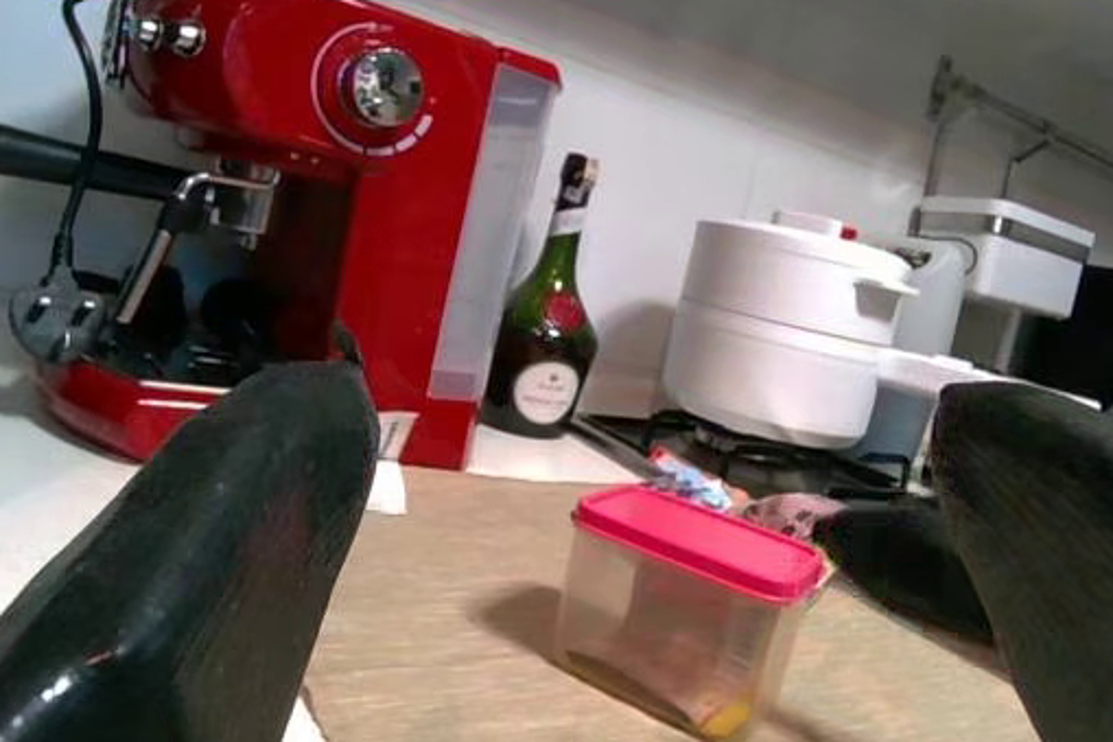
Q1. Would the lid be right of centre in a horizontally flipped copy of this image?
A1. no

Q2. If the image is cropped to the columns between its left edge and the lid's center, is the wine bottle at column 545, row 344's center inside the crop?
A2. yes

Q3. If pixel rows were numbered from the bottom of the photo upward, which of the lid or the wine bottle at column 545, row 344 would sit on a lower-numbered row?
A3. the lid

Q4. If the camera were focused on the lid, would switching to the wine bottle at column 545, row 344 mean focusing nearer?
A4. no

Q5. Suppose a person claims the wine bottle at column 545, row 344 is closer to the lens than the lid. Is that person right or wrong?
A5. wrong

